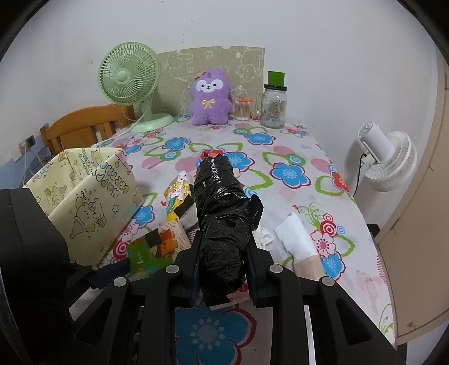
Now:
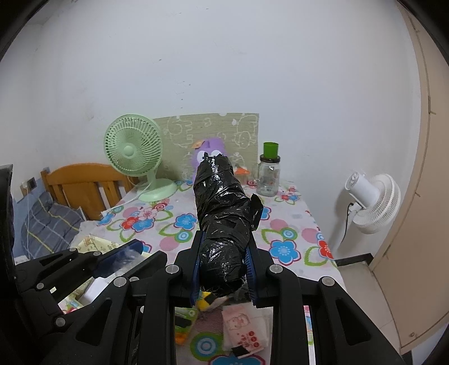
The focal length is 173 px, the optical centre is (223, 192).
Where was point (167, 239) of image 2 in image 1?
[151, 158]
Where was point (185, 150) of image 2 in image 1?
[184, 83]
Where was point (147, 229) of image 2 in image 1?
[133, 153]
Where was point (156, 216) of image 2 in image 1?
[145, 142]
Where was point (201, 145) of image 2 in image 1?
[201, 75]
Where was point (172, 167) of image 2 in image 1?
[170, 102]
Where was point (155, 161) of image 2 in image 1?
[150, 86]
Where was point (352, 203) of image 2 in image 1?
[365, 155]
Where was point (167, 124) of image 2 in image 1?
[167, 58]
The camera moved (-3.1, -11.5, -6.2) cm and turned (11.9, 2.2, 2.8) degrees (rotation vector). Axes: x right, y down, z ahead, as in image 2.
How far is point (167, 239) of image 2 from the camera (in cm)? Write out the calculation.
Match in image 1: (151, 158)
Lens distortion: too large to triangulate
Depth ≈ 42.7 cm
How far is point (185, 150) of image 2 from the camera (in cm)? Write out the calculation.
Match in image 1: (184, 83)
Lens distortion: too large to triangulate
Depth ≈ 69.4 cm
